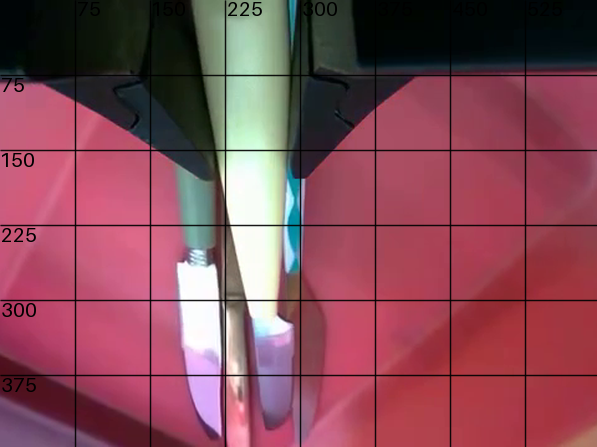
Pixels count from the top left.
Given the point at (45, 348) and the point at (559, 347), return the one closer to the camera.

The point at (559, 347)

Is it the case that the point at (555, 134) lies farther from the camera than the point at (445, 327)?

No

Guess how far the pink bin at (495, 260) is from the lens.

Approx. 17.1 centimetres

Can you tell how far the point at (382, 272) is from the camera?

Approx. 17.2 centimetres

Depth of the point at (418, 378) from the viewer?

Approx. 18.6 centimetres

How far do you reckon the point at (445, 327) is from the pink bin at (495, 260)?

Approx. 3.8 centimetres

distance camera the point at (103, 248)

Approx. 16.5 centimetres

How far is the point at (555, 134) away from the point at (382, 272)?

Approx. 8.2 centimetres

